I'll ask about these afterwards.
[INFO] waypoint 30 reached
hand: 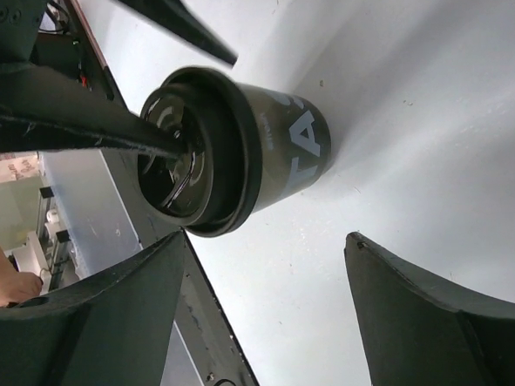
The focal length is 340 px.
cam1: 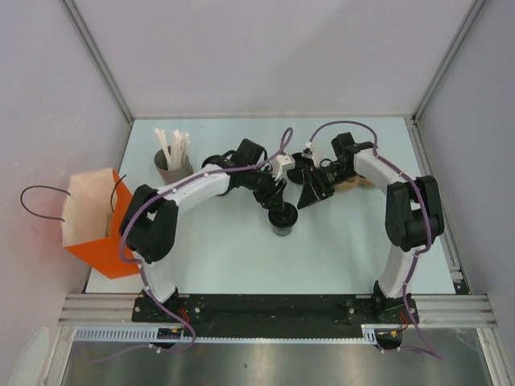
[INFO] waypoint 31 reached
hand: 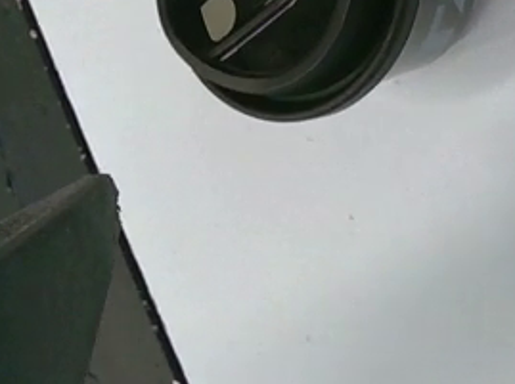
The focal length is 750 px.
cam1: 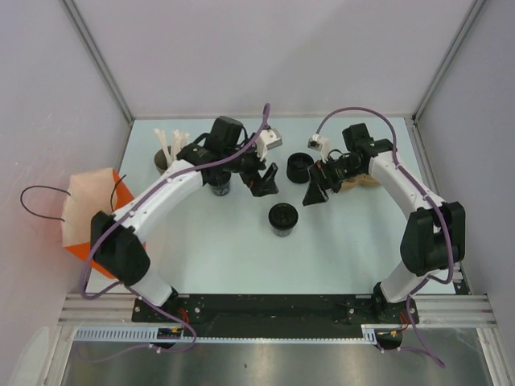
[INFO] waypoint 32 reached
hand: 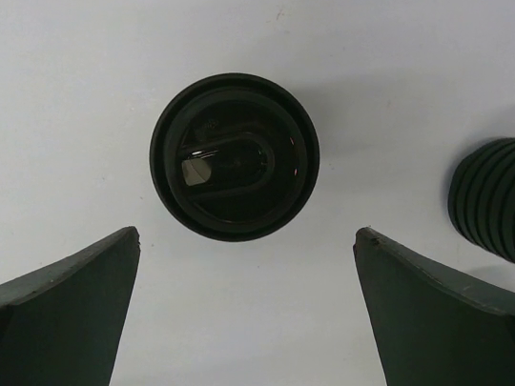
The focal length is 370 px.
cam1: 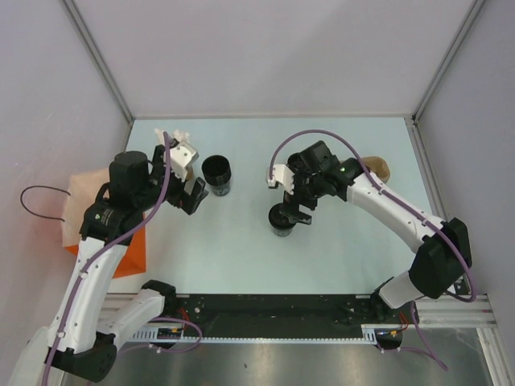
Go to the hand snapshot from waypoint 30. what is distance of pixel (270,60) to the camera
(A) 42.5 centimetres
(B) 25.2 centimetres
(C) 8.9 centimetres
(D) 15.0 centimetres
(B) 25.2 centimetres
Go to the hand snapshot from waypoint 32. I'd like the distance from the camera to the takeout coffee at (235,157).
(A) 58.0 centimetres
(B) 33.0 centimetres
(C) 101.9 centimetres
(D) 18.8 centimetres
(D) 18.8 centimetres
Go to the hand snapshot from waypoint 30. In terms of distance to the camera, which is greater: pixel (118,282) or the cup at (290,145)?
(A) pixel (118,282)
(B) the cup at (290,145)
(B) the cup at (290,145)
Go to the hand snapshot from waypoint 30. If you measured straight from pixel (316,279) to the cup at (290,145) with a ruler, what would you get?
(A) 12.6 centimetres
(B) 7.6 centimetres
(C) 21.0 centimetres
(A) 12.6 centimetres
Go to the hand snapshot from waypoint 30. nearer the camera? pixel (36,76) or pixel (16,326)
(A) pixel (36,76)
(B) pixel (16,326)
(B) pixel (16,326)
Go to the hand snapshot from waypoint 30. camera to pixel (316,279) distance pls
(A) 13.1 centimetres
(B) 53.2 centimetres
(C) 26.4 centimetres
(C) 26.4 centimetres
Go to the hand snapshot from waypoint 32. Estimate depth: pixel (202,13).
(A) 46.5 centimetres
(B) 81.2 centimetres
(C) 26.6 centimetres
(C) 26.6 centimetres
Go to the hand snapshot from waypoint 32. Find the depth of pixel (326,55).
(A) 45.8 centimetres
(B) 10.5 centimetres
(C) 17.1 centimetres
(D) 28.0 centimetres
(D) 28.0 centimetres
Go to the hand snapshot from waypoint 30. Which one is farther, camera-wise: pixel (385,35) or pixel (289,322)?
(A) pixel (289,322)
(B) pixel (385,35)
(A) pixel (289,322)
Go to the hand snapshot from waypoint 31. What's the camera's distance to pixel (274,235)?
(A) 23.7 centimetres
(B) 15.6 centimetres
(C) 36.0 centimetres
(C) 36.0 centimetres
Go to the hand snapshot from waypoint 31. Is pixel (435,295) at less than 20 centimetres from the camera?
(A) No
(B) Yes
(A) No
